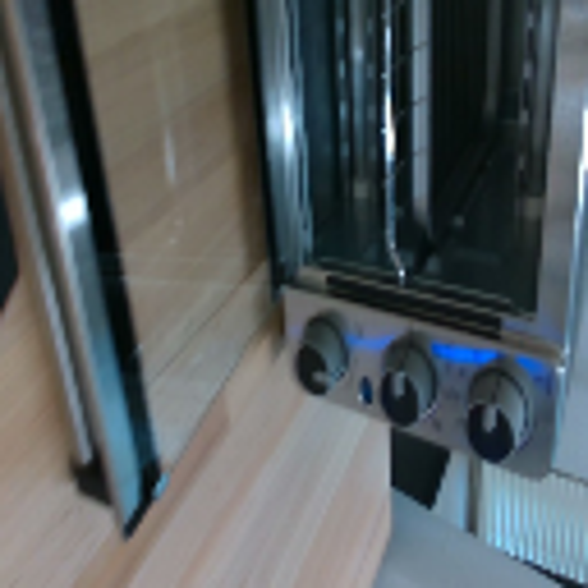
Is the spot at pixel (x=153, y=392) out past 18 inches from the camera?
no
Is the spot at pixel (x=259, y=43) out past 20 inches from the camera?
no
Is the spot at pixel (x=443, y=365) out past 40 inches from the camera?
no
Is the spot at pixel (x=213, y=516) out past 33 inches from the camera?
no
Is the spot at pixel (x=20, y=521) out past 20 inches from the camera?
no
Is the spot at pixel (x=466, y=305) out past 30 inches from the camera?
no
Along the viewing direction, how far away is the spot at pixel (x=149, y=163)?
around 12.5 inches
